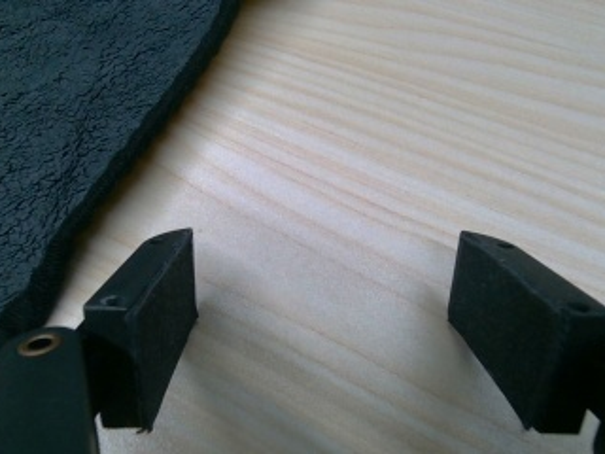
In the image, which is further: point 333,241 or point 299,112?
point 299,112

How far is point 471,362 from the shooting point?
10.2 cm

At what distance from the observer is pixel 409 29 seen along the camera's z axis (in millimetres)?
169

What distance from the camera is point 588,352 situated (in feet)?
0.210

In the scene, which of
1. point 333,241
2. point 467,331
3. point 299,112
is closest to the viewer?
point 467,331

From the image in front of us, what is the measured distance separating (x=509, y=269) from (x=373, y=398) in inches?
1.74

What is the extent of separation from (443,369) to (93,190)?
10.5 centimetres

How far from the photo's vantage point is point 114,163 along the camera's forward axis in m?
0.120

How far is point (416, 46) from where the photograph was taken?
0.537 ft

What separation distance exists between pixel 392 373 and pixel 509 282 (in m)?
0.039

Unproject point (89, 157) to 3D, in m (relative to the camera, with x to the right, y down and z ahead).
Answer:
(-0.067, -0.022, 0.125)

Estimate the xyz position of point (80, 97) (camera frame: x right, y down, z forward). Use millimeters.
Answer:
(-78, -45, 139)

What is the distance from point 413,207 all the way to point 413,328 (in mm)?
37

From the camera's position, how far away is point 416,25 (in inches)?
6.72

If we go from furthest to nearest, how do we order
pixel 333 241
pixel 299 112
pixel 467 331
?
pixel 299 112, pixel 333 241, pixel 467 331

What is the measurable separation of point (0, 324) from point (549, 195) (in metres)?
0.157

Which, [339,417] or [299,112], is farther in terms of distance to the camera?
[299,112]

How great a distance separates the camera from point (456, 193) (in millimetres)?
128

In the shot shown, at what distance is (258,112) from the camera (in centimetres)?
14.2

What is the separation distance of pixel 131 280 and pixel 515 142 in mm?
128

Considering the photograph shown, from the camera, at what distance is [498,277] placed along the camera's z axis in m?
0.077

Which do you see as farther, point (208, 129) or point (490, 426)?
point (208, 129)

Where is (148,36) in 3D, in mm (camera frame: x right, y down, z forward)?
(-60, -74, 157)
